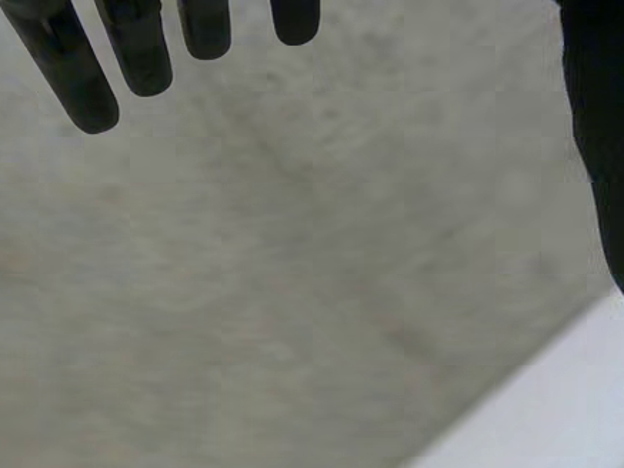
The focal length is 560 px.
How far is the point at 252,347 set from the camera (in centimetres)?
56.9

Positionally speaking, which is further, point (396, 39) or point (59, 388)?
point (396, 39)

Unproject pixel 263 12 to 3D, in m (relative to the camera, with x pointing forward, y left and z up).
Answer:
(0.632, 0.054, 0.247)

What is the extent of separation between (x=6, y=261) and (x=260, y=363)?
0.267m

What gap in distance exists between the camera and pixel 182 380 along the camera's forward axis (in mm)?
551

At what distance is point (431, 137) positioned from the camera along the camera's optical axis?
64.4 centimetres

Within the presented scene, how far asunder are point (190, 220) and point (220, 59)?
18.1cm

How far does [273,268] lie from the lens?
587 millimetres

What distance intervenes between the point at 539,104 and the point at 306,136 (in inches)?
11.39

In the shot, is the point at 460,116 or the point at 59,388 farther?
the point at 460,116

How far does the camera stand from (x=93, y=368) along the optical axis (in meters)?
0.539

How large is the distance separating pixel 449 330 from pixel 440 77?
0.957 feet

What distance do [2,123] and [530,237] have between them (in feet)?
1.899

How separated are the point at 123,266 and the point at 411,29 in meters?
0.421

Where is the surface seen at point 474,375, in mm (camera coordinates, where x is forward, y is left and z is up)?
(604, -177, -155)

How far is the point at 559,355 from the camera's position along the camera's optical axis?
58.6cm

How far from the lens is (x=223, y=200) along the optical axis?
1.934ft

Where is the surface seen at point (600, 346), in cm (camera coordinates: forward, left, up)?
(55.2, -28.8, -11.2)

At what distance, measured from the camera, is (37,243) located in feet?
1.801

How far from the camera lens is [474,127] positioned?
0.656 meters
